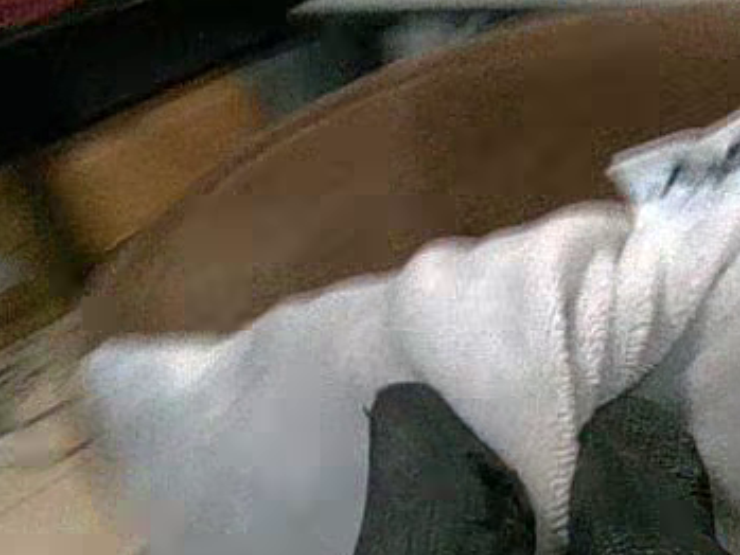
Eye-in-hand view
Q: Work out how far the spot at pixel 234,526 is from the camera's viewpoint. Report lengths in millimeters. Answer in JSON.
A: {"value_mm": 130}
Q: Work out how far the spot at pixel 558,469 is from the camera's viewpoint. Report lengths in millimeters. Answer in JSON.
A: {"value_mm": 77}
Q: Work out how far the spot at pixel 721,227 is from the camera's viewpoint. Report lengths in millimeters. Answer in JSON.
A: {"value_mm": 95}
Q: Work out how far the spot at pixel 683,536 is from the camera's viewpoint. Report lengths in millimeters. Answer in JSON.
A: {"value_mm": 65}
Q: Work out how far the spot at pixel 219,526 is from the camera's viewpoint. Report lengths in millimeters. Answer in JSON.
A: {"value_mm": 133}
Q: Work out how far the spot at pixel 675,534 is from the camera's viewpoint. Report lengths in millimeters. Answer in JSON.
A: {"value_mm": 65}
